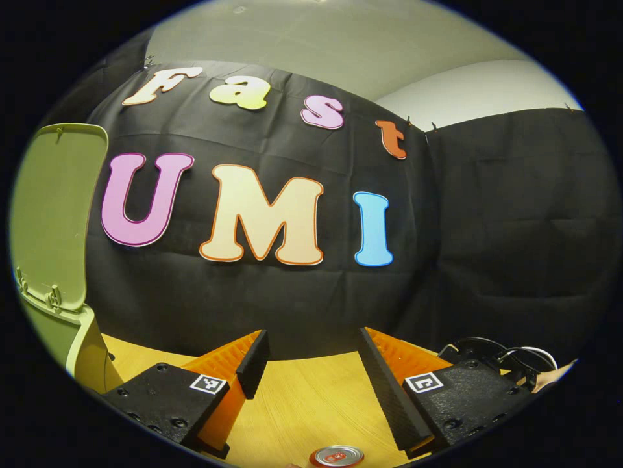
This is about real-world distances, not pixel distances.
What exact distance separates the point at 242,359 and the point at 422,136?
1.386 m

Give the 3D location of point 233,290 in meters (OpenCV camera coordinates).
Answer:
(-0.199, 0.161, 0.476)

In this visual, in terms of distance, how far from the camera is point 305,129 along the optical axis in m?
0.645

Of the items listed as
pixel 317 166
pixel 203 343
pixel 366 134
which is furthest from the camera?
pixel 366 134

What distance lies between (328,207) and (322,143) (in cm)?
27.4

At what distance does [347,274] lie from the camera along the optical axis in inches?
23.99

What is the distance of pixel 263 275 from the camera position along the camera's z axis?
1.684 ft

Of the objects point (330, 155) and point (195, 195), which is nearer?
point (195, 195)

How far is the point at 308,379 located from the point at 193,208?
565mm

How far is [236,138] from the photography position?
1.748 ft

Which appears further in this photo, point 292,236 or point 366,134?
point 366,134

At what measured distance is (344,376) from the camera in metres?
0.397

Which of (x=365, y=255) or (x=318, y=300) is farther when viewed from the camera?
(x=365, y=255)

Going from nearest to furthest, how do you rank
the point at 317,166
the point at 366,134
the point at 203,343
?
the point at 203,343
the point at 317,166
the point at 366,134

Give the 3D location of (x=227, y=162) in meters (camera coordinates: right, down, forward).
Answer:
(-0.237, -0.230, 0.512)

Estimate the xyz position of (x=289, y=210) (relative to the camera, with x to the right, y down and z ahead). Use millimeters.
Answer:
(-61, -75, 568)

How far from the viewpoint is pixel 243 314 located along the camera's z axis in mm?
476

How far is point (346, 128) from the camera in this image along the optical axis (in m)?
0.728

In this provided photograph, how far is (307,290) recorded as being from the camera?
552mm

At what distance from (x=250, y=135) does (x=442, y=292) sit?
0.982m

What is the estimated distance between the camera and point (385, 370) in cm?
7.5

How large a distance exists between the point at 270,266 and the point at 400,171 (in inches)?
27.80

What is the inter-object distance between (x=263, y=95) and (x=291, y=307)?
2.722ft
